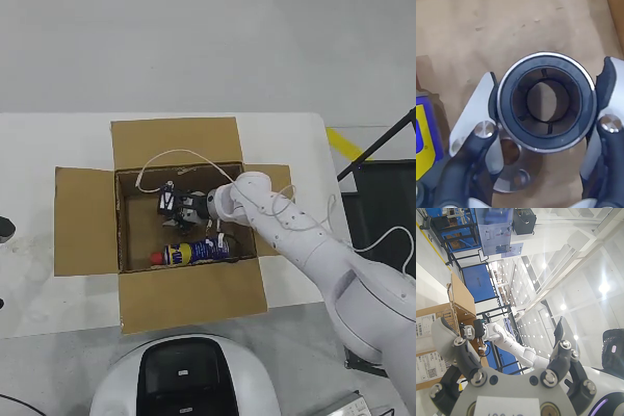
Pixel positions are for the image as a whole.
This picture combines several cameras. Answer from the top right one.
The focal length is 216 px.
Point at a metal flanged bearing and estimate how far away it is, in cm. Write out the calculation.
Location: (546, 135)
Edge pixels: (516, 62), (577, 142)
Span in the image = sqrt((577 - 516)^2 + (142 - 62)^2) = 101 px
Actual span ≈ 4.9 cm
Depth = focal length * actual span / span in the image = 216 * 4.9 / 101 = 10.5 cm
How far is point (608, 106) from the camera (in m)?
0.09
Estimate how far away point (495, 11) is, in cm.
18.0
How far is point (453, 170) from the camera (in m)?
0.07
